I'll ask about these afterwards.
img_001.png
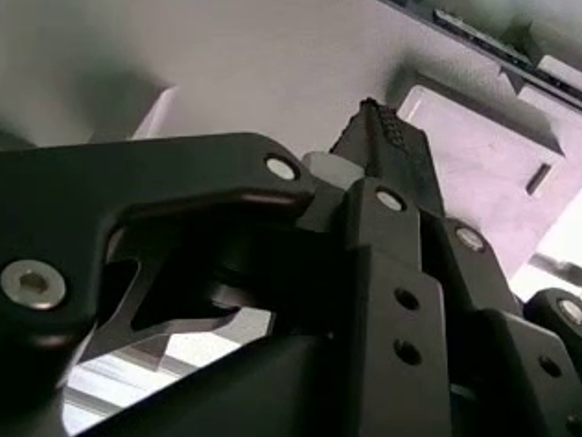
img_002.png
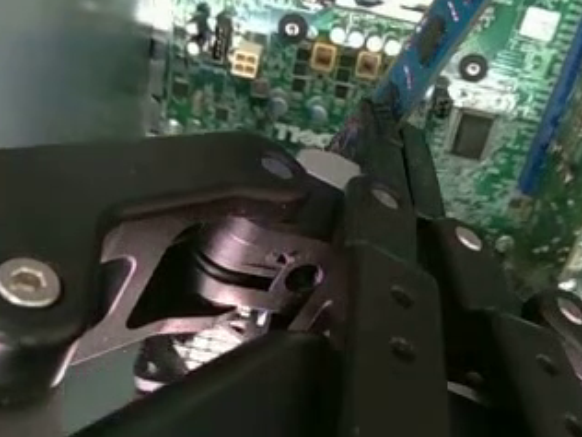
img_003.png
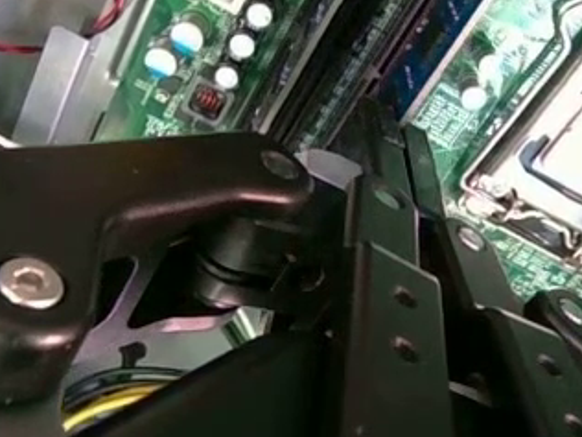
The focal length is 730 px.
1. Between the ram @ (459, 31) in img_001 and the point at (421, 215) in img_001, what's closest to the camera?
the point at (421, 215) in img_001
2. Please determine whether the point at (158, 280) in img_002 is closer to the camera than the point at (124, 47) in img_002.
yes
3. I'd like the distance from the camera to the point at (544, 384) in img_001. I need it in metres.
0.091 m
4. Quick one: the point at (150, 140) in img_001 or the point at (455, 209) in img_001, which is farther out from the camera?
the point at (455, 209) in img_001
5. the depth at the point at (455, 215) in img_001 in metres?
0.257 m
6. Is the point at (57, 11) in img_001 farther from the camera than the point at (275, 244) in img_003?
yes
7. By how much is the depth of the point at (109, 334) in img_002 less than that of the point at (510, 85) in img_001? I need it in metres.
0.130 m
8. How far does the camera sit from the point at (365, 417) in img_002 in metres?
0.072 m
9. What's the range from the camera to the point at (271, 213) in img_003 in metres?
0.113 m
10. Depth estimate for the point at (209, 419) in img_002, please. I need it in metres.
0.074 m
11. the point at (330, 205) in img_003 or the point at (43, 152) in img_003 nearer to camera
the point at (43, 152) in img_003
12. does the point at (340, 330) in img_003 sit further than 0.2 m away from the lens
no
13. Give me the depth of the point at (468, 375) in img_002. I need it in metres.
0.102 m
